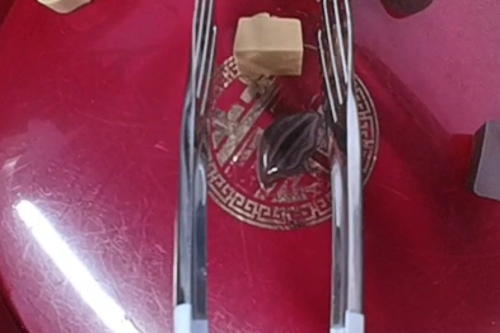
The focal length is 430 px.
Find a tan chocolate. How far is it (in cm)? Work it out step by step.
Location: (267, 41)
Endpoints: (235, 49), (302, 41)
Span in pixels = √((302 - 235)² + (49 - 41)²) = 67 px
Real span ≈ 2.2 cm
Depth = focal length × real span / span in pixels = 430 × 2.2 / 67 = 14.1 cm
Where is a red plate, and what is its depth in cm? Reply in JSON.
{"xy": [496, 300], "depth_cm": 15.1}
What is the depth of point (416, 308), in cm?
15.4
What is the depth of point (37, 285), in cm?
16.3
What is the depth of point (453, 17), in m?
0.149
